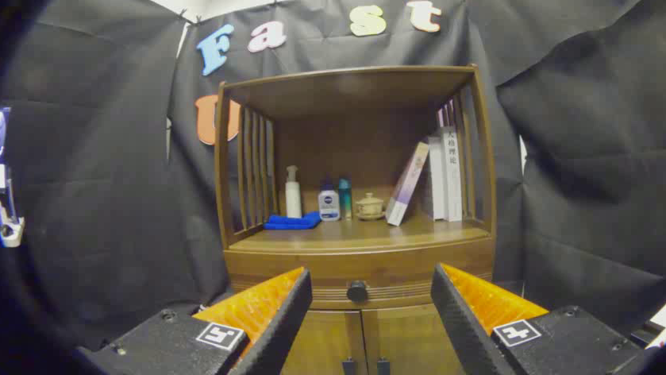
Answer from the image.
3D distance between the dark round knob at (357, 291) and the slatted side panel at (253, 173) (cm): 44.6
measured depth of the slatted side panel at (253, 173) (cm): 67.4
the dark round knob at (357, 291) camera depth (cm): 39.7
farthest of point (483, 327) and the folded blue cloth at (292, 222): folded blue cloth at (292, 222)
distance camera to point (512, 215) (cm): 92.1
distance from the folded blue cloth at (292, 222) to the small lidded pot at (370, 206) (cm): 22.1
